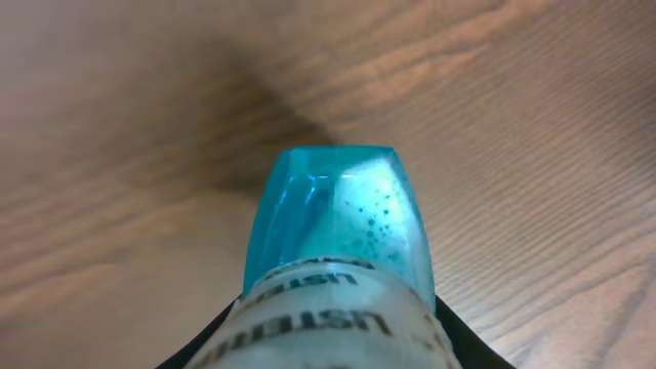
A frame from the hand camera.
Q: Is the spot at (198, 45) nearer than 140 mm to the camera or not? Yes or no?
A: no
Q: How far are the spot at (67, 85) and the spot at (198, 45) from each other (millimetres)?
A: 86
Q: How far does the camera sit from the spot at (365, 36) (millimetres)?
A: 222
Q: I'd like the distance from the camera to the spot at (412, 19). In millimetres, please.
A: 225
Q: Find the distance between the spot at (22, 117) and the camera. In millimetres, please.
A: 207
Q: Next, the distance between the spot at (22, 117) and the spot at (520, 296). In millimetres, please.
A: 336
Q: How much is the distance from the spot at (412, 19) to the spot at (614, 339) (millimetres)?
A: 249
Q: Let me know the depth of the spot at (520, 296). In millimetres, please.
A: 213
